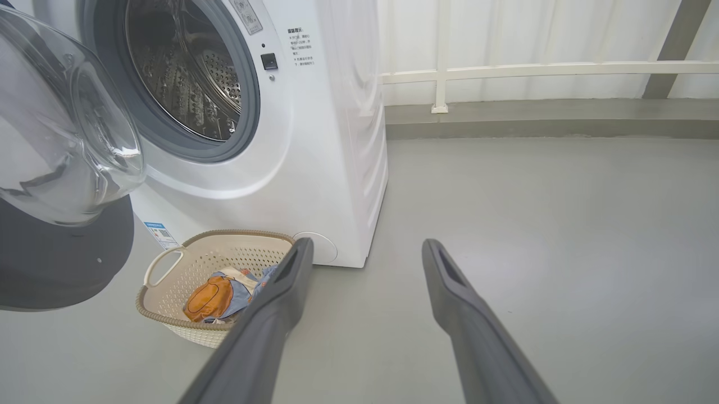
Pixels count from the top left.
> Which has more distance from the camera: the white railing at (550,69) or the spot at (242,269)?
The white railing at (550,69).
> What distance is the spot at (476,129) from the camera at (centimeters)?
115.9 cm.
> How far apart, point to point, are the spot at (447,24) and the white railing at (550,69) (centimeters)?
45.2 cm.
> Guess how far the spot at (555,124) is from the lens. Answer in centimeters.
107.4 cm.
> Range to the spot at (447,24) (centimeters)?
107.0 cm.
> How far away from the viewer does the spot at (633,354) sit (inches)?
18.1 in.
